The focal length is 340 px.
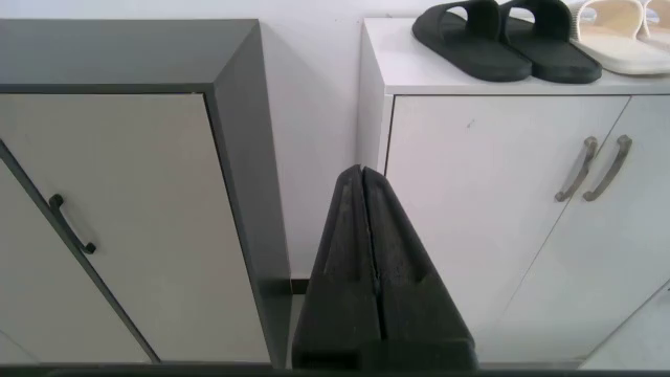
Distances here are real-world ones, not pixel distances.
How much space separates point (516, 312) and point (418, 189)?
0.427 m

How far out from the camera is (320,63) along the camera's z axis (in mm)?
654

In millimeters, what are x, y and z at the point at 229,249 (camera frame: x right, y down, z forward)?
(-183, 97, 596)

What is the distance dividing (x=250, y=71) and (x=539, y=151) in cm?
46.3

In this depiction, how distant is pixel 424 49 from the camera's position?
0.499 meters

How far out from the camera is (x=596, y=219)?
1.841 feet

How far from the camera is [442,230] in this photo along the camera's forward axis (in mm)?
576

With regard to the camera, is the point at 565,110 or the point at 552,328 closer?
the point at 565,110

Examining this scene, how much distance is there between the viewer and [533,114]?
44.8cm

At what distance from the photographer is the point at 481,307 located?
0.719 meters

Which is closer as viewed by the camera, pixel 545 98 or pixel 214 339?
pixel 545 98

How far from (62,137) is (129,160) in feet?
0.307

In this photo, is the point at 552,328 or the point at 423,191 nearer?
the point at 423,191

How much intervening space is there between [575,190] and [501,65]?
24.2 cm

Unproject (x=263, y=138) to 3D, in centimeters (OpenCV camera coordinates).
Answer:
(-13.7, -10.6, 65.6)

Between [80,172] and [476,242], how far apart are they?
0.632 meters

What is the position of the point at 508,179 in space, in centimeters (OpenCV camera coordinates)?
(26.0, -2.2, 51.2)

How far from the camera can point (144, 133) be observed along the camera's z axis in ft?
1.493

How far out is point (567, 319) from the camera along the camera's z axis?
0.718 meters

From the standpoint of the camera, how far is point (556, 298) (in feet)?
2.317

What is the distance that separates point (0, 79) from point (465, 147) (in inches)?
23.75
